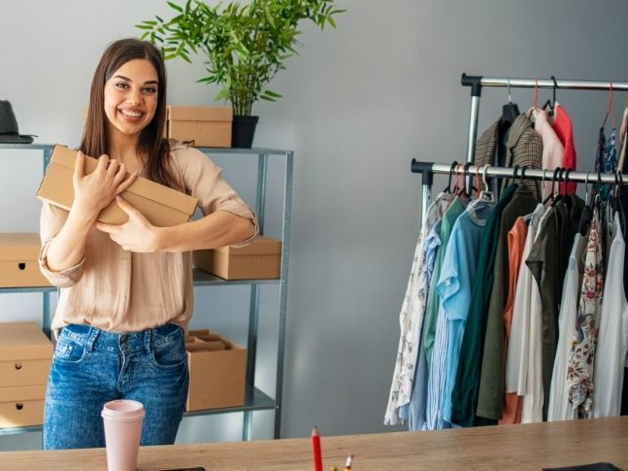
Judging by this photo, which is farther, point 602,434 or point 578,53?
point 578,53

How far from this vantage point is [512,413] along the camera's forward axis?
2.86m

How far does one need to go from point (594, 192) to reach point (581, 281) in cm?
27

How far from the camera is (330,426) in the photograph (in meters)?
4.22

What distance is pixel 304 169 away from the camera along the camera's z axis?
3.97m

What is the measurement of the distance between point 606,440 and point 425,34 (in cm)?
250

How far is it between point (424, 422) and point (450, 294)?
0.43 m

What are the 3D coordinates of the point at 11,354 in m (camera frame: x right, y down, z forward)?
(-0.99, 0.39, 2.99)

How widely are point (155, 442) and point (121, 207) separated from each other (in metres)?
0.57

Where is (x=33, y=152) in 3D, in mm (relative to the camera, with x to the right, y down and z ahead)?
(-1051, -309, 3448)

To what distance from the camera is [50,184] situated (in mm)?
2118

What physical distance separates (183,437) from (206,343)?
0.64 meters

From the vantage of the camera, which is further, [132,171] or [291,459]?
[132,171]

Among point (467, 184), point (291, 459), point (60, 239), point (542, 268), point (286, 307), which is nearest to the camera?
point (291, 459)

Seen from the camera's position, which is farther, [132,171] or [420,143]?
[420,143]

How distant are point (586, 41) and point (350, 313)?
1768 mm

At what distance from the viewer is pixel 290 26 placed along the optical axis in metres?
3.47

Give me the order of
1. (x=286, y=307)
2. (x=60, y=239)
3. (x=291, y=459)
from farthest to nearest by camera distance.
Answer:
1. (x=286, y=307)
2. (x=60, y=239)
3. (x=291, y=459)

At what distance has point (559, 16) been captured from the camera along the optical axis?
446cm

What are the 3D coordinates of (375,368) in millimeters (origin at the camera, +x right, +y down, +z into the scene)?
(281, 612, 4291)

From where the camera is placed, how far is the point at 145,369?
7.23 ft

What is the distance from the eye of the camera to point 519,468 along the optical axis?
1.81 metres

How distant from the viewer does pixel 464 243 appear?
2.82m
